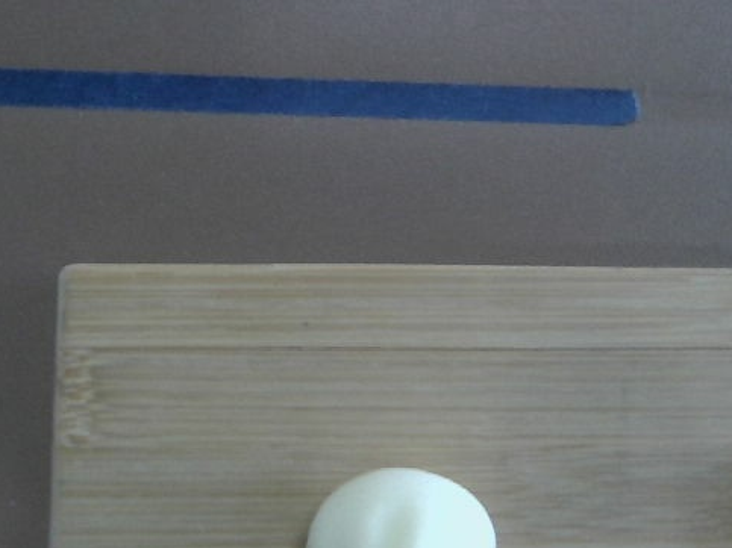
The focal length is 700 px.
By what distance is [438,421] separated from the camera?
17.0 cm

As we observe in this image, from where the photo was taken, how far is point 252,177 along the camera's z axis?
18.2 cm

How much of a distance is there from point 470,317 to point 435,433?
0.03m

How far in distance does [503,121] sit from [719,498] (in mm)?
108

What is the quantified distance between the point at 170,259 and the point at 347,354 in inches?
2.08

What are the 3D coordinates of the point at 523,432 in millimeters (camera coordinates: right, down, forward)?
(38, 38, 172)

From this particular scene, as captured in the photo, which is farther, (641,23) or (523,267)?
(641,23)

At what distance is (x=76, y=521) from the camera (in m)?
0.16

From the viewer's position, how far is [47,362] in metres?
0.18

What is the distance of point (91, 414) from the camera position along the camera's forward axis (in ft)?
0.53

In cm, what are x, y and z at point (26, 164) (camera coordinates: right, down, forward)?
(-8.8, -2.8, 17.6)

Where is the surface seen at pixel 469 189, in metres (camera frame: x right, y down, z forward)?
(0.028, -0.023, 0.189)

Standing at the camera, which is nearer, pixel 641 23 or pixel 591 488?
pixel 591 488

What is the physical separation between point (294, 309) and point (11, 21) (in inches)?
4.20

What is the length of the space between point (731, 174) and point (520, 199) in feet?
0.20

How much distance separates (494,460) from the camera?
17.1 centimetres

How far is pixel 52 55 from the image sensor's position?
6.98 inches

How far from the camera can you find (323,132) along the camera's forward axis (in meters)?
0.18

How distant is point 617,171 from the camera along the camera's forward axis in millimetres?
193

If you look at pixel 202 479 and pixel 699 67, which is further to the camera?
pixel 699 67

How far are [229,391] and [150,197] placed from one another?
5.5 centimetres
